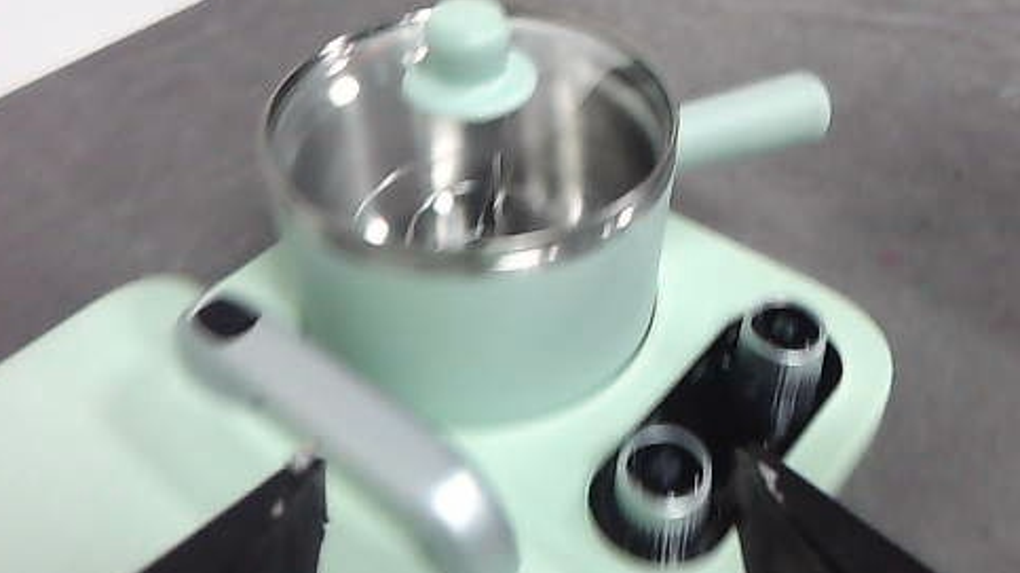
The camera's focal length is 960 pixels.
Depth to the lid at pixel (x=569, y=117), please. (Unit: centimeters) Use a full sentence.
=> The distance from the camera to the lid at pixel (x=569, y=117) is 41.9 centimeters.
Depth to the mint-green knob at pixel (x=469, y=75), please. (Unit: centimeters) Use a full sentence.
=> The distance from the camera to the mint-green knob at pixel (x=469, y=75) is 33.8 centimeters.
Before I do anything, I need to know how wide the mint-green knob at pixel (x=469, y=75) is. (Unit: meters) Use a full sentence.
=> The width of the mint-green knob at pixel (x=469, y=75) is 0.042 meters.
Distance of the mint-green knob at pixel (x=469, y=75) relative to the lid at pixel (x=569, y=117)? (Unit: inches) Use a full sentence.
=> Taking depth into account, the lid at pixel (x=569, y=117) and the mint-green knob at pixel (x=469, y=75) are 3.5 inches apart.
